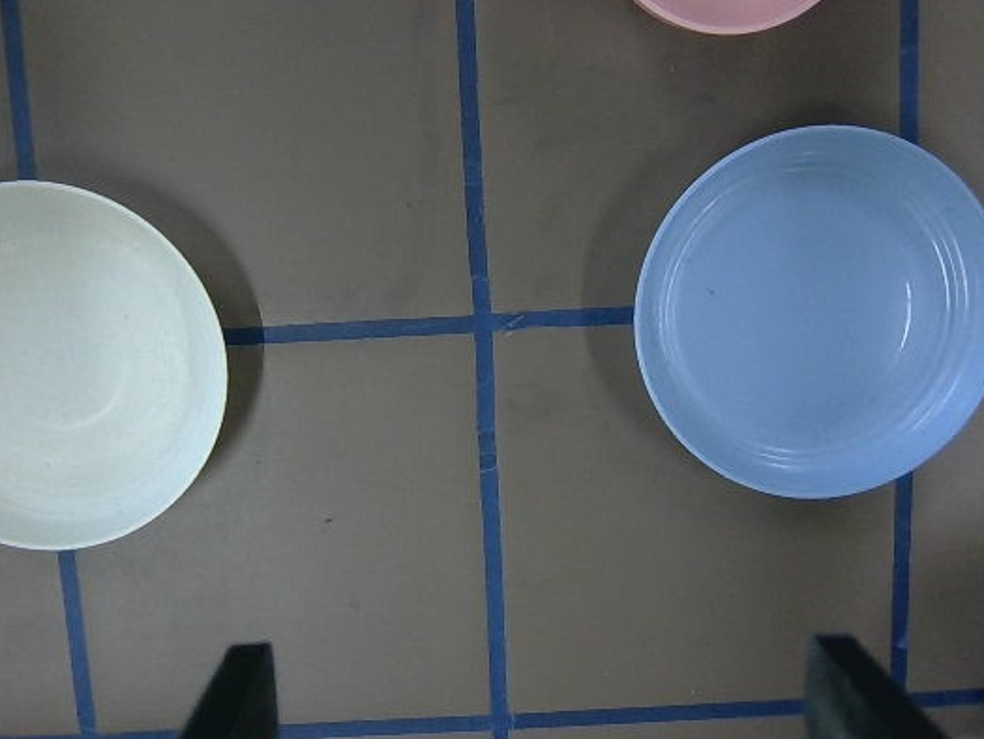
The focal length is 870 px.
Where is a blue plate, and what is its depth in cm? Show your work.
Position in the image: (821, 310)
Endpoints: (685, 448), (957, 176)
Size in pixels = √((957 − 685)² + (448 − 176)²) = 385 px
Real size ≈ 20.2 cm
Distance from the camera = focal length × real size / size in pixels = 870 × 20.2 / 385 = 45.6 cm
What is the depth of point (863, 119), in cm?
47.7
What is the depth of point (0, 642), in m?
0.511
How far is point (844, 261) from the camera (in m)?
0.482
